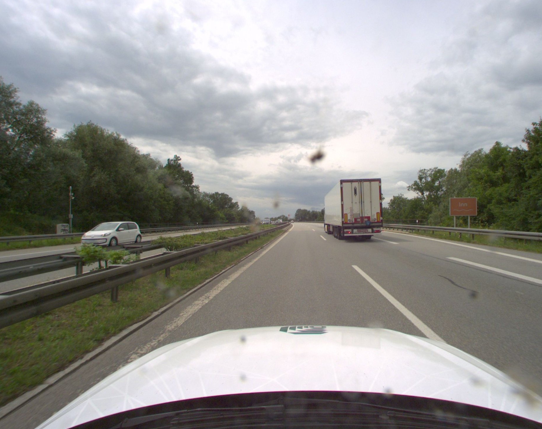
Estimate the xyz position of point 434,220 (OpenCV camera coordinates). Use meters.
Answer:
(25.97, 0.96, 42.48)

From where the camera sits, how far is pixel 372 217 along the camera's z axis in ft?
54.2

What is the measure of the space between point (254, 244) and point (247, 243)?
543 mm

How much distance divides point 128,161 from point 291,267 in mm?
35621

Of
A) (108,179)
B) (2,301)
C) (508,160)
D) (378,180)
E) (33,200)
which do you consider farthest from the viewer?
(108,179)

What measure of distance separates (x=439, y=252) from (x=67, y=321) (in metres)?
12.8

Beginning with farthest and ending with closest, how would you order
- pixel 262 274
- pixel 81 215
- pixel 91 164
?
pixel 91 164
pixel 81 215
pixel 262 274

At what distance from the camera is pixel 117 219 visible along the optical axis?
35.9 meters

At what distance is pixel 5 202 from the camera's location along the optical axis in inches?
1017

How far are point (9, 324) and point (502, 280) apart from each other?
8757 millimetres

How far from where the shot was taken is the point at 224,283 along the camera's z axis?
7.43 metres

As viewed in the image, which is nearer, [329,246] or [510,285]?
[510,285]

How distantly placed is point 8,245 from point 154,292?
18163 millimetres

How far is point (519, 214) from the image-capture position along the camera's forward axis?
1553cm

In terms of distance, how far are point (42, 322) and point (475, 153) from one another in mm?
49414

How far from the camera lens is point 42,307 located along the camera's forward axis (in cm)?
346

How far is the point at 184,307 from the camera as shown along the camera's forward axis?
18.0ft

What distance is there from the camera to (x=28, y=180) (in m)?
30.3

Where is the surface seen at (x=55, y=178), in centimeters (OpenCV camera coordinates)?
(-2207, -360, 3216)

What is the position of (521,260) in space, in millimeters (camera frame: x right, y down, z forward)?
(8580, 1568, 8884)

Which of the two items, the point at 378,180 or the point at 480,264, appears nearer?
the point at 480,264

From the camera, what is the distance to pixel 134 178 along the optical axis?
131 feet

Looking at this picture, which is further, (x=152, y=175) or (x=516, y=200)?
(x=152, y=175)
